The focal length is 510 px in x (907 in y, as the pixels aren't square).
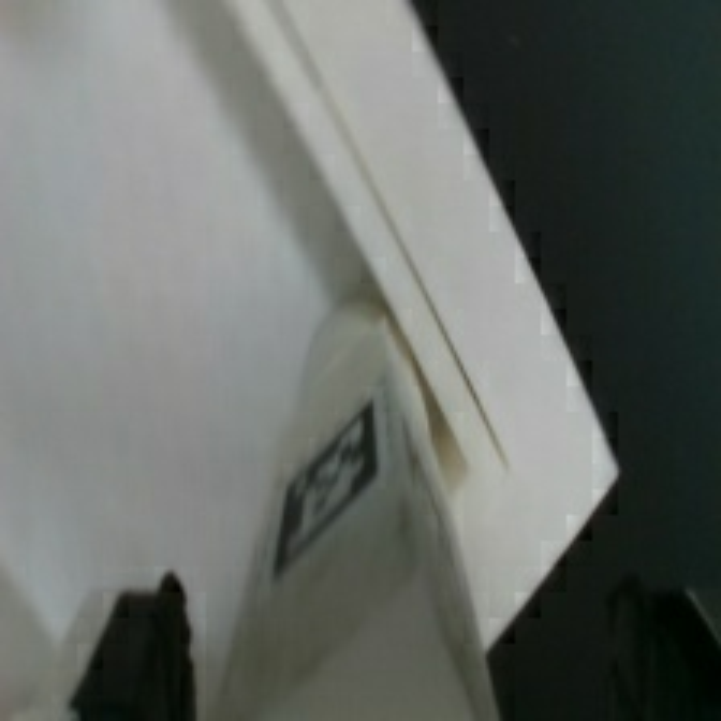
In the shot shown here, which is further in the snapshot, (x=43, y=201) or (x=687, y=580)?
(x=687, y=580)

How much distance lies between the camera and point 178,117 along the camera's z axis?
135mm

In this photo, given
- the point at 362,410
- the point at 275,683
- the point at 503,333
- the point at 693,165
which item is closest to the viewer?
the point at 275,683

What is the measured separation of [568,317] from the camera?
0.150m

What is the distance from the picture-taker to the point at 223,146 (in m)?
0.136

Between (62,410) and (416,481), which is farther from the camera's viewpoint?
(62,410)

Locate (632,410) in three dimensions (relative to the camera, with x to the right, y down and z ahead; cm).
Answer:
(8.1, 0.9, 15.5)

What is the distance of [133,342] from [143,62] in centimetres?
4.3

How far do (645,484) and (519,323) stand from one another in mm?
70

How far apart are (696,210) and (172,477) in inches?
6.23

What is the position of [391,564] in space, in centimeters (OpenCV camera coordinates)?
(0.3, 1.5, 6.3)

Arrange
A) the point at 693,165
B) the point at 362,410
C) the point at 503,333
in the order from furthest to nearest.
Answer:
the point at 693,165, the point at 503,333, the point at 362,410

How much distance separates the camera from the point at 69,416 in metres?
0.147

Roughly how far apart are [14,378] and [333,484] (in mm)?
110

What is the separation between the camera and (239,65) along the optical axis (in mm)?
133

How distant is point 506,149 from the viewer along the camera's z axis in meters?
0.141

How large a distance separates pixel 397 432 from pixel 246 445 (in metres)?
0.077

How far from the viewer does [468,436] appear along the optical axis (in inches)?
4.86

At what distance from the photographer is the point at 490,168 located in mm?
142

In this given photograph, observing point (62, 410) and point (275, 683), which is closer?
point (275, 683)

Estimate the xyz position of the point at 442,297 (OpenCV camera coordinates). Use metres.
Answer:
(0.018, -0.007, 0.118)

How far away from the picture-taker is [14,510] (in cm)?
15.2
